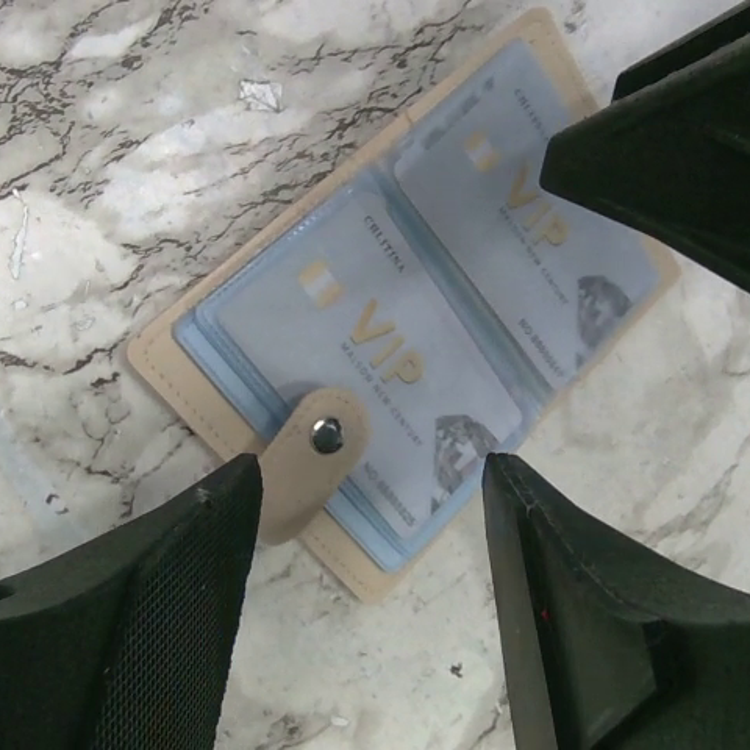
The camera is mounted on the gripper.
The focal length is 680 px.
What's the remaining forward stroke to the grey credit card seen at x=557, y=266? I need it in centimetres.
9.1 cm
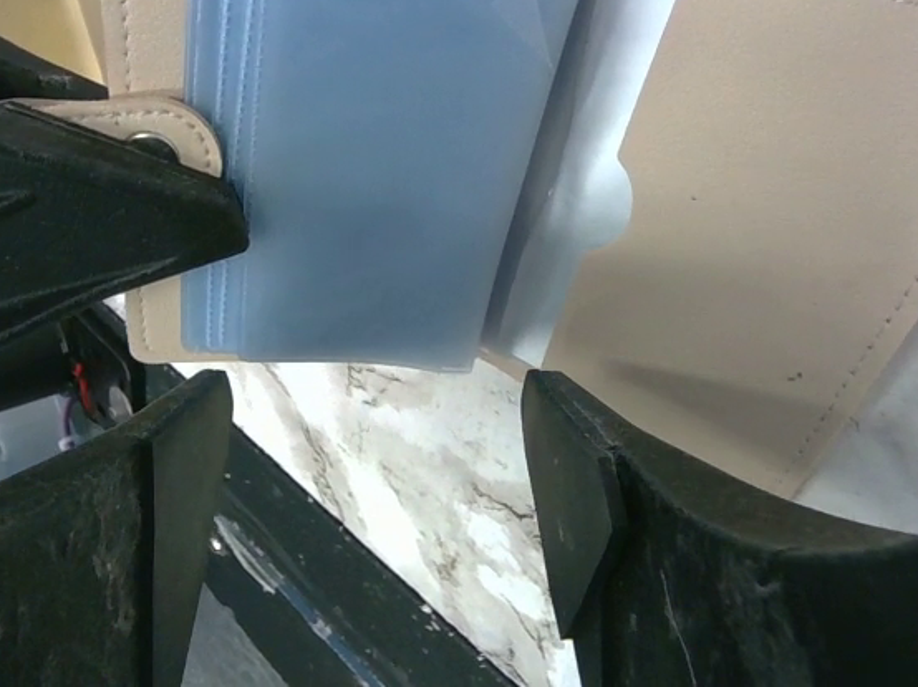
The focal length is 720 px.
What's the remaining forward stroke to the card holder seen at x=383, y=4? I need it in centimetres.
2.8 cm
